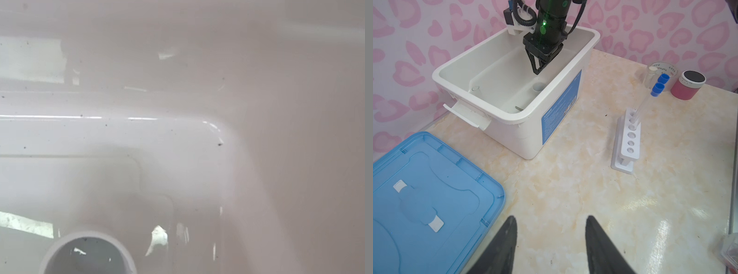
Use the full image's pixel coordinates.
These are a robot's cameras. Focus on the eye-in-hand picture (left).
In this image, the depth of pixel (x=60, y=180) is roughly 16.3 centimeters.
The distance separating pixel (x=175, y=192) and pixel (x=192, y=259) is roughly 3.9 centimeters.
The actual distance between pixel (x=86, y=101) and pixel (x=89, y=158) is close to 2.9 centimeters.
